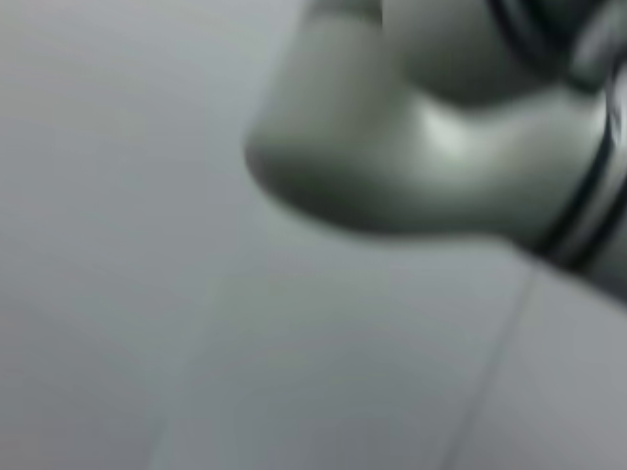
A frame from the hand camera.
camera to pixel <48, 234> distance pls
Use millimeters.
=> 675 millimeters
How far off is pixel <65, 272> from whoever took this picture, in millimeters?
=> 679 millimeters
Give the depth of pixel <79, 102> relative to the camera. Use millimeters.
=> 677 millimeters
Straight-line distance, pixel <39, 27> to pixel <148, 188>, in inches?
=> 4.4 inches
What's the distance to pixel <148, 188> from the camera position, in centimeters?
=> 69.1 centimeters
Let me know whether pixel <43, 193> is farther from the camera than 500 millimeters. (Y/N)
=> Y
